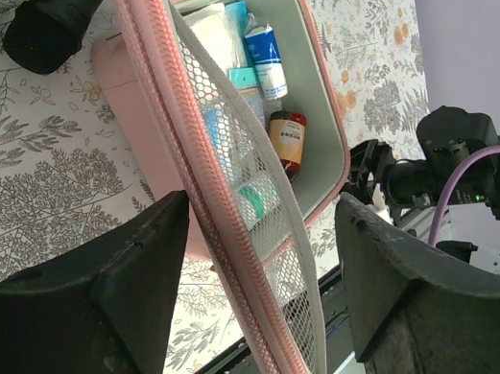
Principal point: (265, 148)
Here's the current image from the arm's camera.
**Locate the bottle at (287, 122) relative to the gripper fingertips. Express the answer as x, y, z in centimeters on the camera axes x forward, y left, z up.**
34.3, -2.9, 5.0

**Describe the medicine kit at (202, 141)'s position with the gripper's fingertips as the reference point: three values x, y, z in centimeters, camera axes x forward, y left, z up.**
-3.5, 1.5, 2.1

